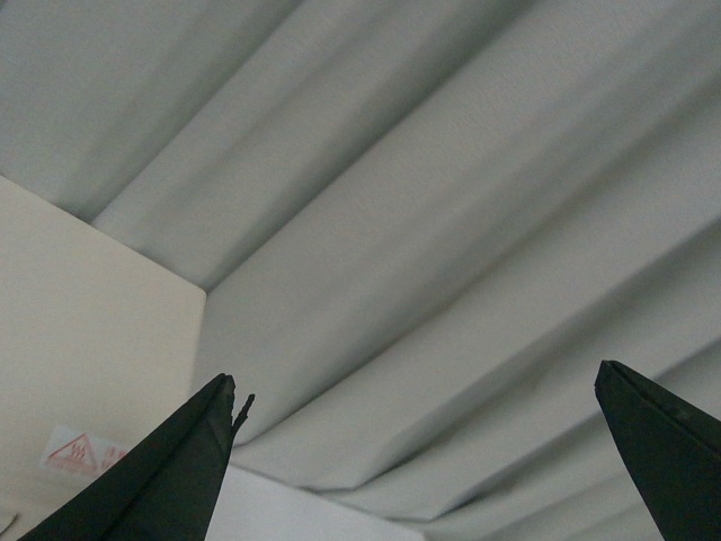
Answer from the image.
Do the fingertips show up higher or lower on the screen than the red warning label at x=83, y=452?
Higher
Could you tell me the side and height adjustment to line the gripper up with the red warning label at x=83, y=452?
5.6 inches left, 4.4 inches down
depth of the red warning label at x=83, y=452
Approx. 8.4 inches
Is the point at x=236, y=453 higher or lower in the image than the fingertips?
Lower
